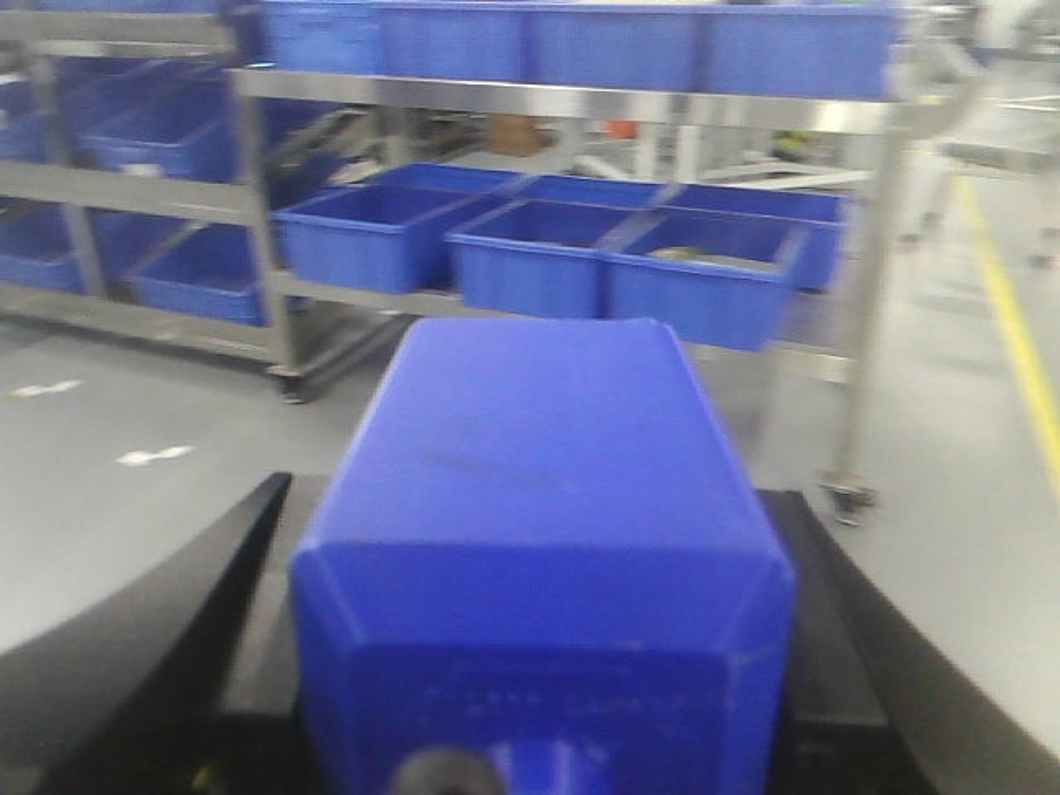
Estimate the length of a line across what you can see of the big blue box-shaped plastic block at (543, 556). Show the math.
True size ≈ 4.5 cm
Edges: (293, 556), (787, 556)
Apparent size = 787 - 293 = 494 px
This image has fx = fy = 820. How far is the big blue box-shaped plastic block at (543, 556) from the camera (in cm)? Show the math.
Distance = focal length * true size / apparent size = 820 * 4.5 / 494 = 7.5 cm
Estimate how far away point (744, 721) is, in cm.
7.2
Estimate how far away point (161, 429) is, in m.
2.221
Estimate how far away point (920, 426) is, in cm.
215.3
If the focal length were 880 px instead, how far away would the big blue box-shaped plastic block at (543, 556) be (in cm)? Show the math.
Distance = focal length * true size / apparent size = 880 * 4.5 / 494 = 8.0 cm
